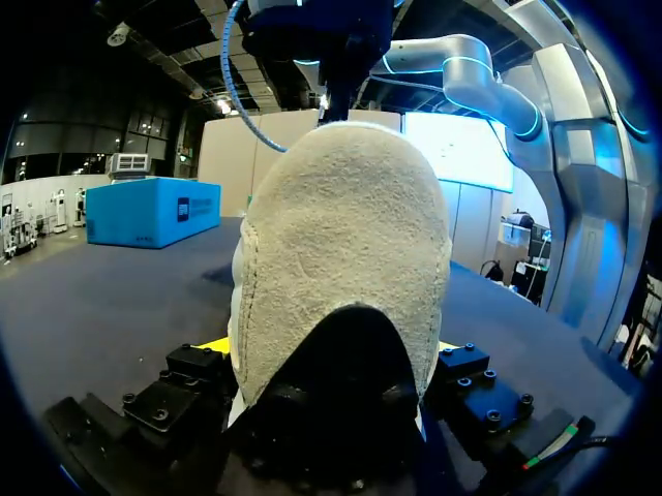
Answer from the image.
> How far back is the spot at (265, 116) relative to the spot at (145, 266), as seen by the camera?
Options: 185.1 cm | 92.3 cm
185.1 cm
> Compared with the spot at (209, 127), is the spot at (500, 343) farther from the camera?
Options: No | Yes
No
> For this image, determine the depth of the spot at (183, 113).
Options: 550.9 cm | 788.2 cm | 1127.7 cm | 385.0 cm
385.0 cm
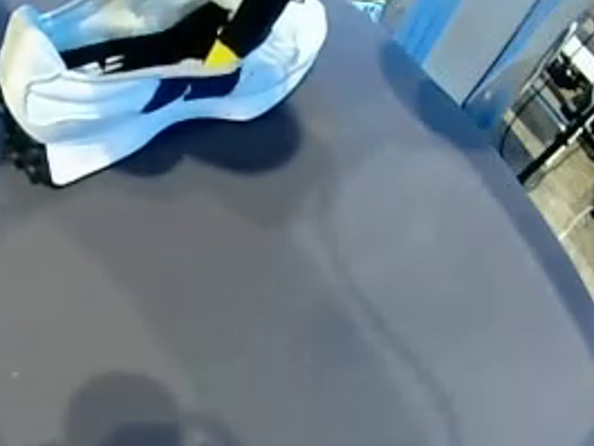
> For this image, determine the depth of the spot at (137, 140).
Options: 70.9 cm | 32.3 cm
32.3 cm
